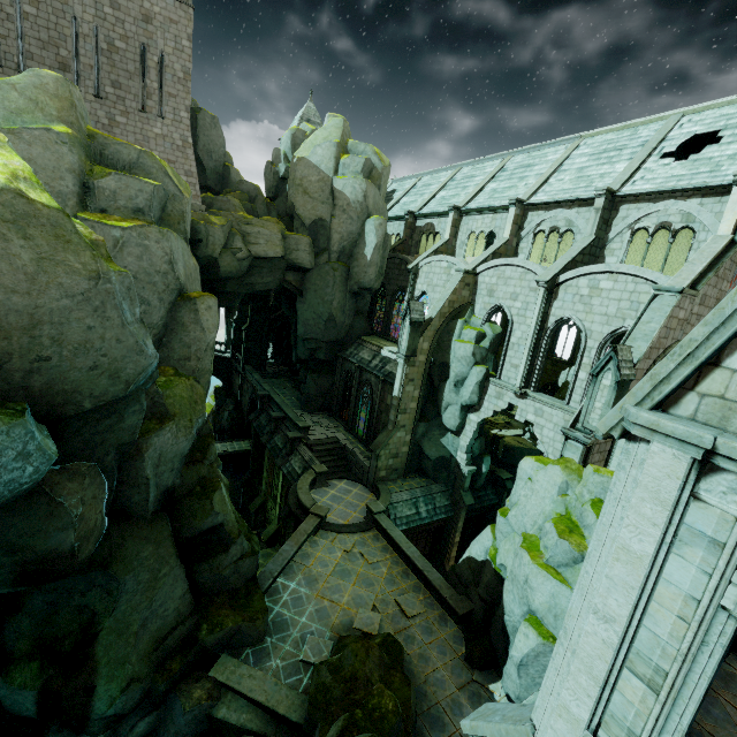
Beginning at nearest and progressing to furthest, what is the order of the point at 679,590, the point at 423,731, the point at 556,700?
1. the point at 679,590
2. the point at 556,700
3. the point at 423,731

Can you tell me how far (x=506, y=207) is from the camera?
86.0 feet

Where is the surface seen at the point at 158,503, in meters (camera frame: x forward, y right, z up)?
(13.27, -7.57, -4.87)

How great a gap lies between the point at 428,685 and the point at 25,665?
12714mm

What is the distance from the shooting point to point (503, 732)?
6168 mm

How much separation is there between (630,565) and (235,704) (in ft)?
45.1

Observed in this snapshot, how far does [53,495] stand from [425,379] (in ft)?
64.9

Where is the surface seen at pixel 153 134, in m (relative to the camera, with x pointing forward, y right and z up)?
(23.02, -13.41, 14.64)

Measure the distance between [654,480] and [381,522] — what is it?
61.3 feet

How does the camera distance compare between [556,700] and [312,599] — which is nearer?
[556,700]

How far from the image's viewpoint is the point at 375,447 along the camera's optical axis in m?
24.6

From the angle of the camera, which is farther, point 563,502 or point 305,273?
point 305,273

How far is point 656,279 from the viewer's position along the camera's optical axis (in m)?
16.0

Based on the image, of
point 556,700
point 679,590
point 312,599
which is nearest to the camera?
point 679,590

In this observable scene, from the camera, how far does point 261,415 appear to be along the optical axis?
3459 cm

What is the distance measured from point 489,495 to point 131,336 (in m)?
26.6

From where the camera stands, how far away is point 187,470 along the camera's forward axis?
14.4 metres

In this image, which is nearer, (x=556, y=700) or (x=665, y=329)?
(x=556, y=700)

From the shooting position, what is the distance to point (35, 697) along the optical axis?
10273 mm

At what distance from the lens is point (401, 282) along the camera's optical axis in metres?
31.4

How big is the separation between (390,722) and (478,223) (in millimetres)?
29060

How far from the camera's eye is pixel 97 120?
21.5m

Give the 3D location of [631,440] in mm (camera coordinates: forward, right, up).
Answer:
(4699, 3356, -918)
